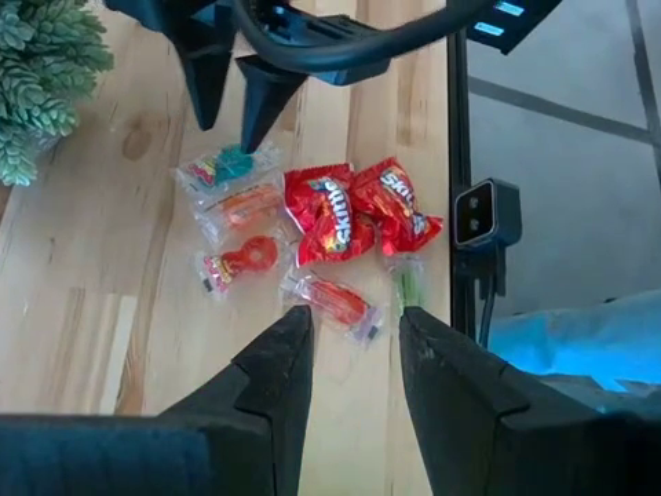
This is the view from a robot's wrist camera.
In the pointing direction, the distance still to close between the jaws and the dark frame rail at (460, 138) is 31.9 cm.
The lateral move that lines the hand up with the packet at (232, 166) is 7.6 cm left.
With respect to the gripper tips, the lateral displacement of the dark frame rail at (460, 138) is 11.7 cm right.
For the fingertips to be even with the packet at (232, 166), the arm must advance 23.5 cm.
